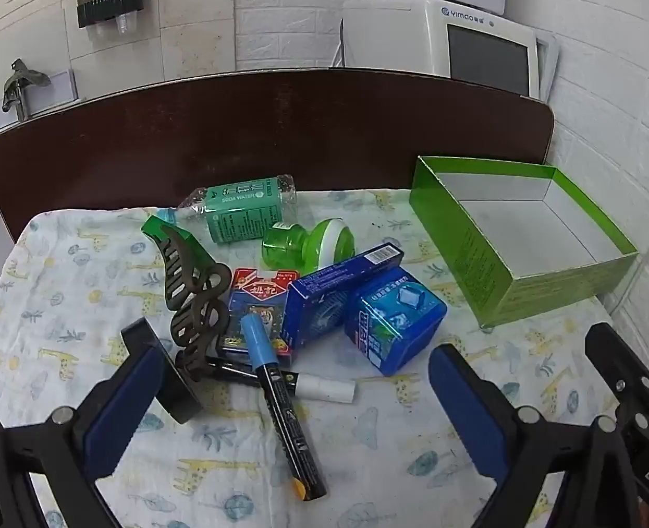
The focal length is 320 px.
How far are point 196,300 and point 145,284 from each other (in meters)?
0.110

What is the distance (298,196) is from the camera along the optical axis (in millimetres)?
369

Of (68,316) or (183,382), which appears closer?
(183,382)

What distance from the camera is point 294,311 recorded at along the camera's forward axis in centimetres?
20.2

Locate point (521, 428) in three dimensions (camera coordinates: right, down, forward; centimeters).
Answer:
(5.1, 4.2, 6.2)

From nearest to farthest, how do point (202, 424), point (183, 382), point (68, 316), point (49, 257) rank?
point (183, 382) → point (202, 424) → point (68, 316) → point (49, 257)

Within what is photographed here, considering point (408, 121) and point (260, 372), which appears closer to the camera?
point (260, 372)

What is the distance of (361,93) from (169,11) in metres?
0.629

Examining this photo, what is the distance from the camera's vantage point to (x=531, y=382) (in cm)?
22.1

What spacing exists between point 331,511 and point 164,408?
0.393 feet

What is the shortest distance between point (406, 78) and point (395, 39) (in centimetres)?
16.3

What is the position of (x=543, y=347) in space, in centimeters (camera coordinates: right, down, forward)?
(21.1, 8.0, 24.6)

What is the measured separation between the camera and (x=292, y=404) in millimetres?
189

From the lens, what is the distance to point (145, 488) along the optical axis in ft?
0.483

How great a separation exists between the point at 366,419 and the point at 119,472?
0.180 m

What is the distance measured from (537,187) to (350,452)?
466 millimetres

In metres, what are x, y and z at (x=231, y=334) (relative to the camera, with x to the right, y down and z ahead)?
(-0.070, 0.054, 0.230)

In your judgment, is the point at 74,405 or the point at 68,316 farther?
the point at 68,316

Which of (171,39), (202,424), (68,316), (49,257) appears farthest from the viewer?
(171,39)

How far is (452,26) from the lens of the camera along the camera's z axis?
306 mm

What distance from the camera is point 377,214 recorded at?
1.248ft

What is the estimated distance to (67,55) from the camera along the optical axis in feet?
1.606

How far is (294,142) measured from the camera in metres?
0.329
